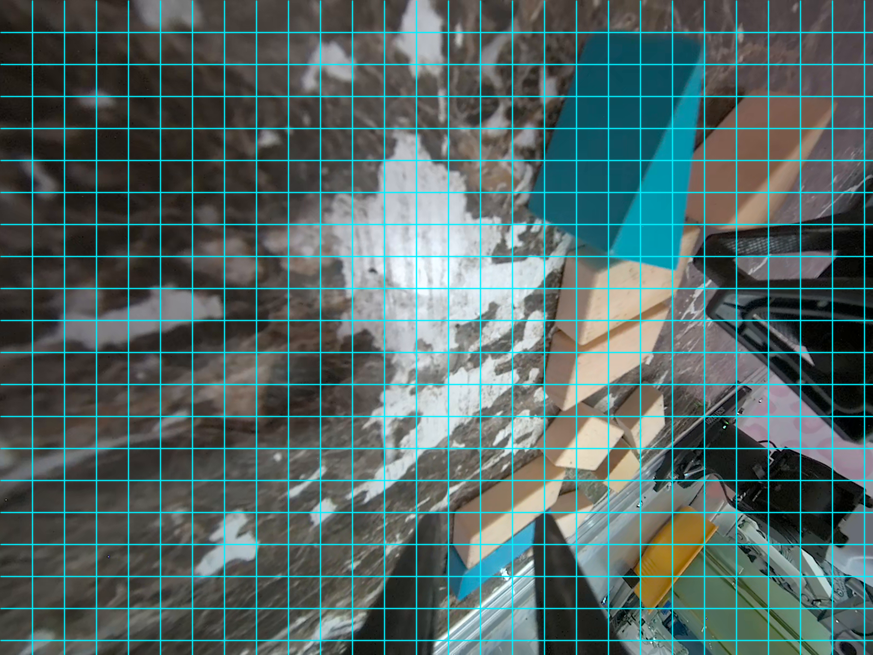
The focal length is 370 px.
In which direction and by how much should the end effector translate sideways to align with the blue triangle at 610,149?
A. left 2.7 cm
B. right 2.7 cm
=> B
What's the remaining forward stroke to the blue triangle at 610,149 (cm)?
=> 2.7 cm
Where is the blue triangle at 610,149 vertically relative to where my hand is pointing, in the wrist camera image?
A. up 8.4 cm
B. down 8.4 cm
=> A
